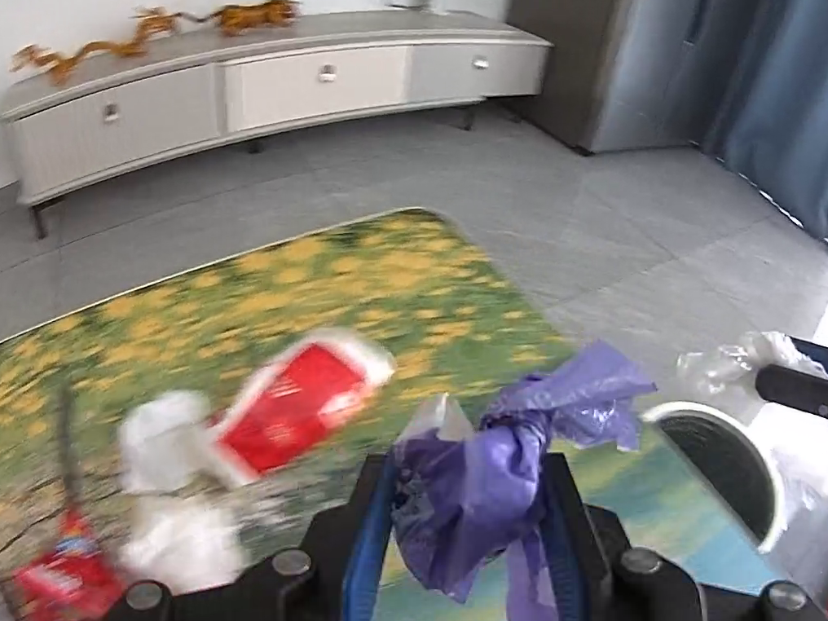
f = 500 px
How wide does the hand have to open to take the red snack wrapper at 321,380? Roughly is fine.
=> 0.06 meters
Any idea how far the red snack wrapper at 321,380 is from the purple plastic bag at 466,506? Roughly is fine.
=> 0.22 meters
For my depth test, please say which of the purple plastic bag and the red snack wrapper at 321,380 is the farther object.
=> The red snack wrapper
